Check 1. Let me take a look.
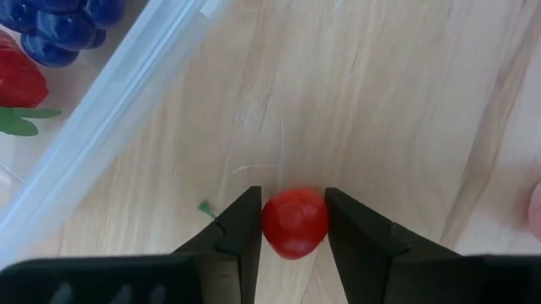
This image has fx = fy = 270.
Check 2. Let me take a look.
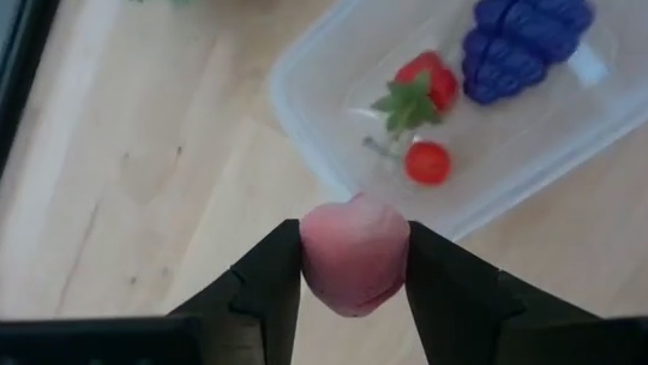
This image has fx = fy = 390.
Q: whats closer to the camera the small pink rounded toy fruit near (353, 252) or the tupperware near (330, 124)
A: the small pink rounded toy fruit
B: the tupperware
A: A
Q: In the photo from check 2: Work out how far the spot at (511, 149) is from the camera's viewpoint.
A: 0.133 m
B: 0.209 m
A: B
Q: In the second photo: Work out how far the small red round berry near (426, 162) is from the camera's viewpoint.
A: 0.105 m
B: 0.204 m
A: B
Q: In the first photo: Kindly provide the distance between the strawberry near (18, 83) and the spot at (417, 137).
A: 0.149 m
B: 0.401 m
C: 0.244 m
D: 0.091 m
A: A
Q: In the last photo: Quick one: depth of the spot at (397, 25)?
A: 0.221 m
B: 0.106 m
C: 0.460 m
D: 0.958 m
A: A
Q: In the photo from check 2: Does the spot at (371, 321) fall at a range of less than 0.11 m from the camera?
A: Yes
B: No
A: B
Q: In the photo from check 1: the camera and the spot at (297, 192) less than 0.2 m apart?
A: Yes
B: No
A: A
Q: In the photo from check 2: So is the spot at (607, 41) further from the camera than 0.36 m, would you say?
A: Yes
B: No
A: B
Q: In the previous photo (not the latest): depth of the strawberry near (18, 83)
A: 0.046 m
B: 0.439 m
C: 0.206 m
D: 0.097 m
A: D
